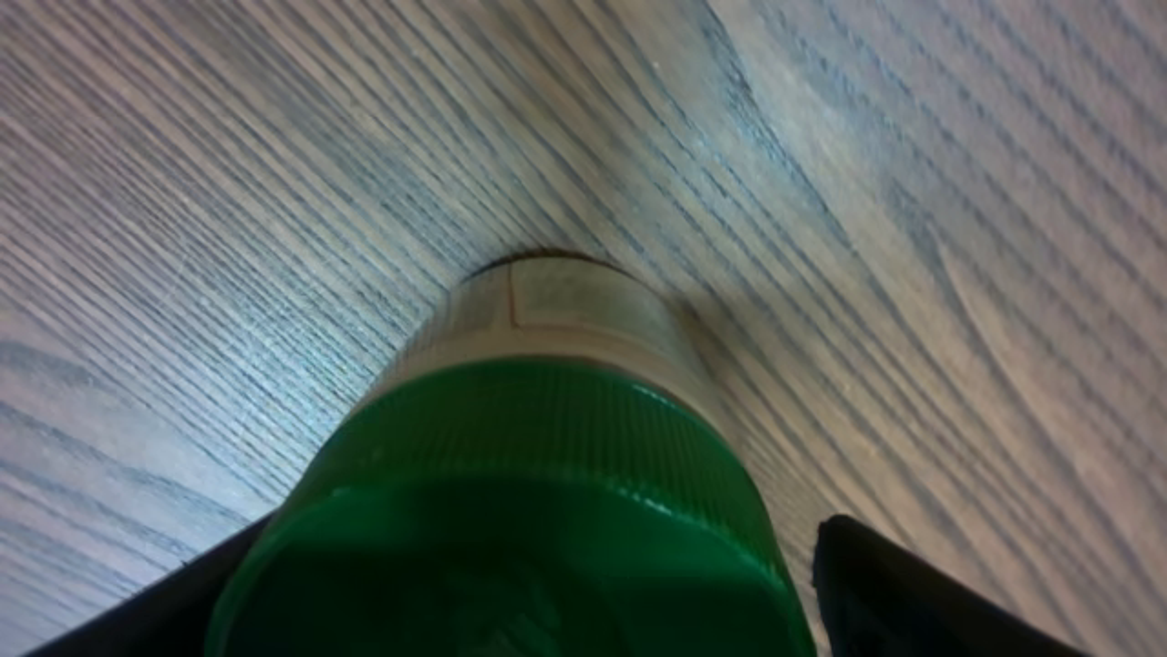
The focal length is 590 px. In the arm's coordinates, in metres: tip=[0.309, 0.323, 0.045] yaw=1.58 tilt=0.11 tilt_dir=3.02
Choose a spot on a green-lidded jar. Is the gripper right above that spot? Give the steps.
Green-lidded jar: at (520, 517)
Spot straight below the gripper: (576, 404)
Error right in the image ≈ -0.006 m
Error up in the image ≈ 0.026 m, after correcting for the viewing angle (in raw pixels, the point is below the landing spot)
Image right, in the arm's axes = (cos(yaw), sin(yaw)) = (cos(1.58), sin(1.58)) = (-0.009, 1.000)
Image up, in the arm's axes = (-sin(yaw), cos(yaw)) = (-1.000, -0.009)
Move = error right * image right + error up * image up = -0.006 * (-0.009, 1.000) + 0.026 * (-1.000, -0.009) = (-0.026, -0.006) m
New position = tip + move = (0.309, 0.323) + (-0.026, -0.006) = (0.283, 0.317) m
Distance to move = sqrt((-0.026)^2 + (-0.006)^2) = 0.027 m
Lined up (within 0.02 m)? 0.027 >= 0.02, so no
